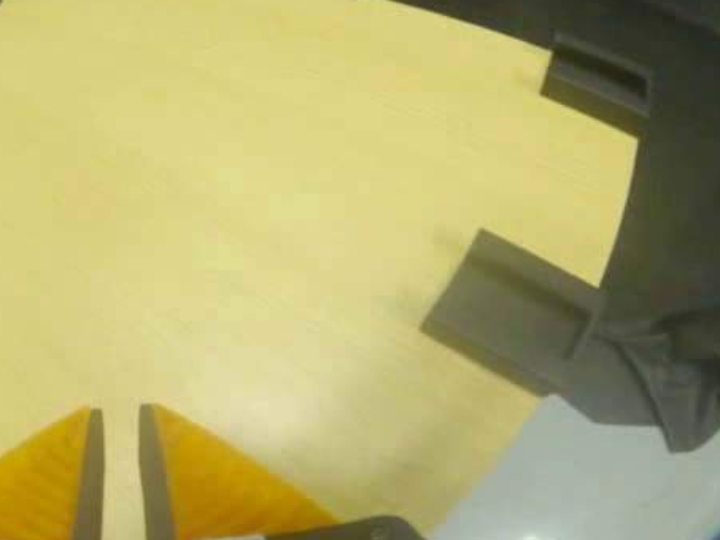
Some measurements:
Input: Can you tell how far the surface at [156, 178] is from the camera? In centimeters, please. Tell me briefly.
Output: The camera is separated from the surface at [156, 178] by 28.4cm.
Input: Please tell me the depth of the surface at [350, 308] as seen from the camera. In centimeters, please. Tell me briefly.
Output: The z-distance from the camera to the surface at [350, 308] is 25.2cm.
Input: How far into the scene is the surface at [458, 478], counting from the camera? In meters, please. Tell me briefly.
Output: The surface at [458, 478] sits 0.215m from the camera.
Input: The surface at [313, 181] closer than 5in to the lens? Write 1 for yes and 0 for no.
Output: 0
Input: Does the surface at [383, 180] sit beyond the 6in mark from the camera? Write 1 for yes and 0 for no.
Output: 1
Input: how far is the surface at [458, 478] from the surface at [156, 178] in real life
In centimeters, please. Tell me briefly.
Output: Measured in 3D, the distance from the surface at [156, 178] to the surface at [458, 478] is 25.4cm.
